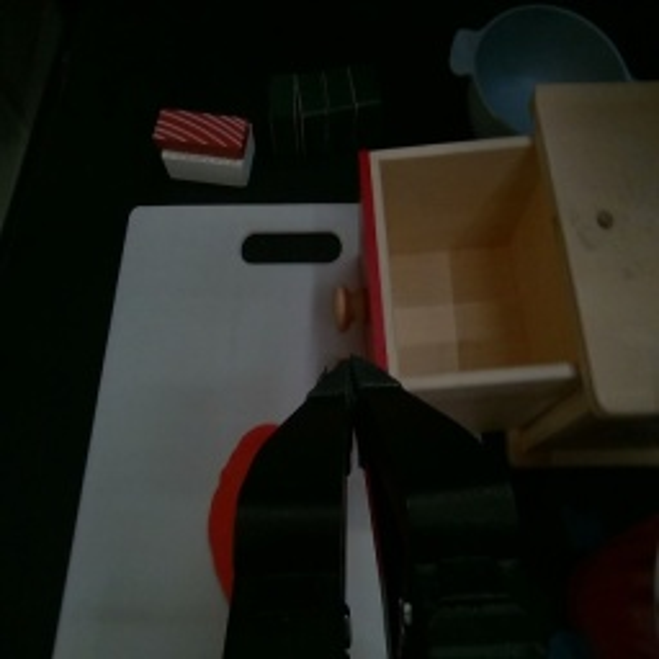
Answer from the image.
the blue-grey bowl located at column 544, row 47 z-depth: 0.36 m
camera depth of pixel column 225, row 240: 0.33 m
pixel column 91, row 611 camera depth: 0.25 m
